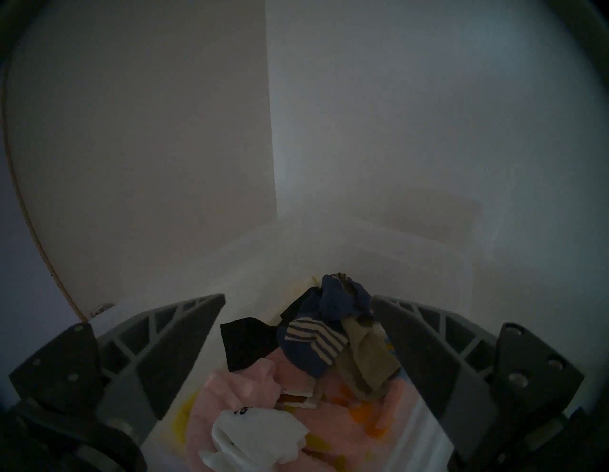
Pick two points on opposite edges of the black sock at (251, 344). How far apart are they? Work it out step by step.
Actual size ≈ 6.6 cm
Edges: (246, 317), (255, 361)
Apparent size = √((255 − 246)² + (361 − 317)²) = 45 px
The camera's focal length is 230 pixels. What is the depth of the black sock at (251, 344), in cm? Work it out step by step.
Depth = focal length × actual size / apparent size = 230 × 6.6 / 45 = 33.7 cm
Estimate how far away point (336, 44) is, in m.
0.384
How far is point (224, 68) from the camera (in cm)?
41.5
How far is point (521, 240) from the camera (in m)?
0.334
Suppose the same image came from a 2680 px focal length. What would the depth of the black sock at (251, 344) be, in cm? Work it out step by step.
Depth = focal length × actual size / apparent size = 2680 × 6.6 / 45 = 393.1 cm
